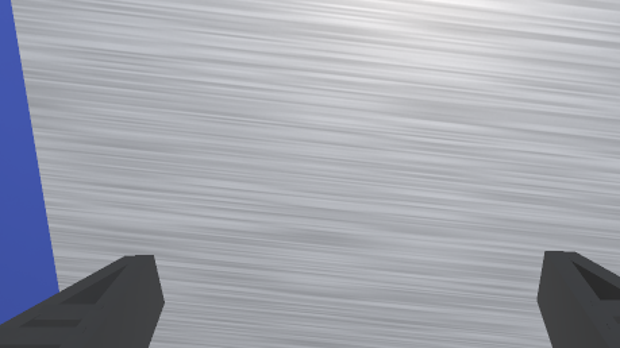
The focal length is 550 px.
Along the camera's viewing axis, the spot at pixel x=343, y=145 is 174 millimeters out.
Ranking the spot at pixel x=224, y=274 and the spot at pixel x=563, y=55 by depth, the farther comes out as the spot at pixel x=224, y=274.
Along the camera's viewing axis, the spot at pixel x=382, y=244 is 191 millimeters out.
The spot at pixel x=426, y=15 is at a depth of 153 millimeters.
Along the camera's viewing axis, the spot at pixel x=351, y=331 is 211 millimeters out.
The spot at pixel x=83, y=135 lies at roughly 181 millimeters from the camera.
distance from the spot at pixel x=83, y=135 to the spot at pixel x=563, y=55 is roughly 151 millimeters
